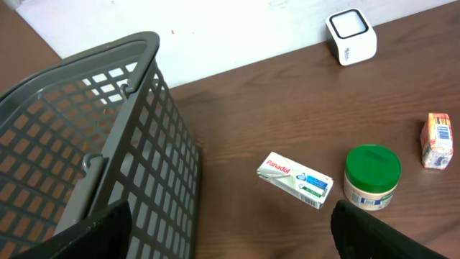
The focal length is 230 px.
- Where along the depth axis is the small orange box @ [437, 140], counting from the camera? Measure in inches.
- 13.3 in.
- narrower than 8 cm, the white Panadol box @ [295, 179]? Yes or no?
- Yes.
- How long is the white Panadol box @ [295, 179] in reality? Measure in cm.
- 12.3 cm.
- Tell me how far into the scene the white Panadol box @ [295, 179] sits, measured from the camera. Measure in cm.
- 39.1 cm.
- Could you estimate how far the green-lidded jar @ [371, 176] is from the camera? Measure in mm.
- 302 mm.
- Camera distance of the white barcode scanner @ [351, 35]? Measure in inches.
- 21.6 in.
